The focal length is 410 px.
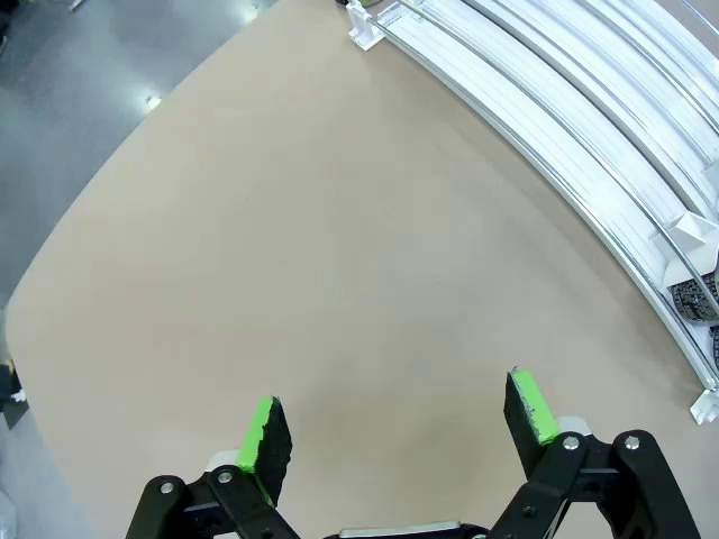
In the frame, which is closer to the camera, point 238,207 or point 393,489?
point 393,489

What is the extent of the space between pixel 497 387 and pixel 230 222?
20.9 cm

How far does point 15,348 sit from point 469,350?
1.492 feet

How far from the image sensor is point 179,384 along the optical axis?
0.27 meters

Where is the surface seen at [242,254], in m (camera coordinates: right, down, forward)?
(-0.081, -0.014, 0.273)

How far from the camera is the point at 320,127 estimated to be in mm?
271

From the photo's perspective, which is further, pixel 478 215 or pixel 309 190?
pixel 309 190

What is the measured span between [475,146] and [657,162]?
5.15 inches

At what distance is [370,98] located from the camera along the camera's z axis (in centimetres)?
26.6

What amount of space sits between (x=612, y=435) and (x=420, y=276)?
0.539 feet

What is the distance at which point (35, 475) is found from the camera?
1.25m

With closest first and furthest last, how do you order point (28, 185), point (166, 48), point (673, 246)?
point (673, 246)
point (166, 48)
point (28, 185)

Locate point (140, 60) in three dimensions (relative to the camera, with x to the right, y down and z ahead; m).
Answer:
(-0.991, -0.977, 1.483)

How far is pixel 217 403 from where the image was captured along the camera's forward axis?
10.47 inches

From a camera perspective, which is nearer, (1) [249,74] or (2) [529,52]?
(2) [529,52]

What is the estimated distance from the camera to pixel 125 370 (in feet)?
0.94

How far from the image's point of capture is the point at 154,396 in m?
0.28

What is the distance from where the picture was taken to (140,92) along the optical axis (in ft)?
4.74

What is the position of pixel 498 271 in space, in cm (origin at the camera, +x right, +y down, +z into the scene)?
(8.5, -0.2, 23.7)

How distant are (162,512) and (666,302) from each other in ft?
0.90

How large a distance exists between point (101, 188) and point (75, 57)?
86.19 inches

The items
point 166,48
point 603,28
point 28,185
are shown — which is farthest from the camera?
point 28,185

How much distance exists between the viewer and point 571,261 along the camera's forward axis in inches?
8.98
